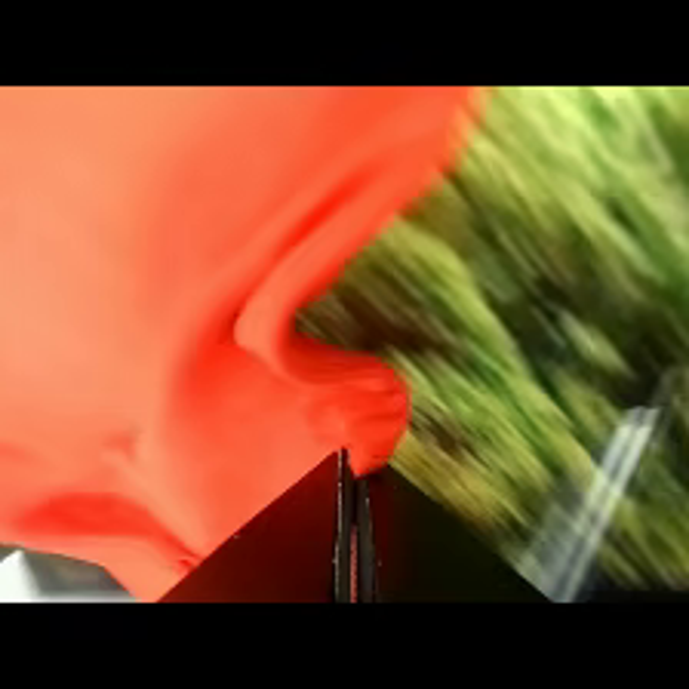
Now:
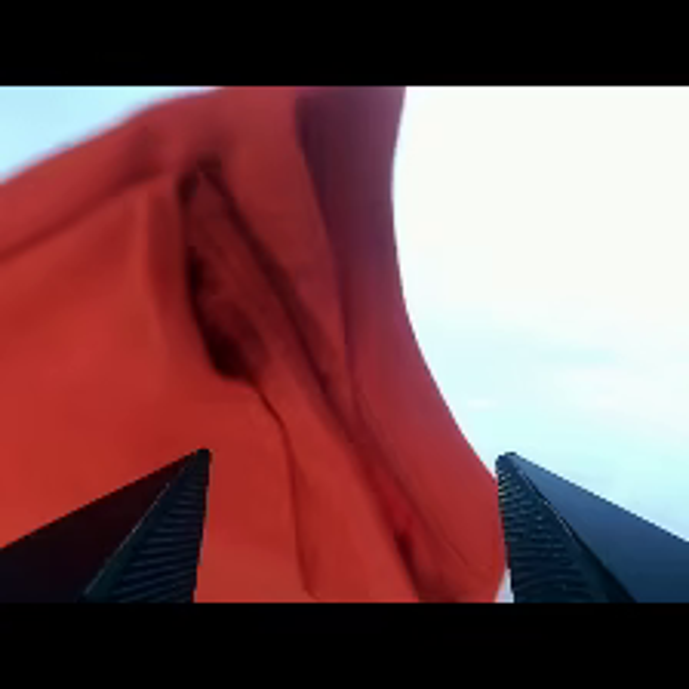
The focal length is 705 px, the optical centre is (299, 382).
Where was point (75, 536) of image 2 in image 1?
on the gripper
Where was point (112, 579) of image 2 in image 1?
on the gripper
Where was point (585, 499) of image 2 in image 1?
on the gripper
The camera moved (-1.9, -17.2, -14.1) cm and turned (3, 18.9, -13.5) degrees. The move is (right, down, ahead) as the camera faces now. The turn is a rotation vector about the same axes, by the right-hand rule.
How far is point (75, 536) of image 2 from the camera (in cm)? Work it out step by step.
Same point in image 1: it moves with the camera, so can't triangulate
Depth ~ 12.5 cm
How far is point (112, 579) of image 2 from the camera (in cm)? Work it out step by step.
Same point in image 1: it moves with the camera, so can't triangulate
Depth ~ 13.0 cm
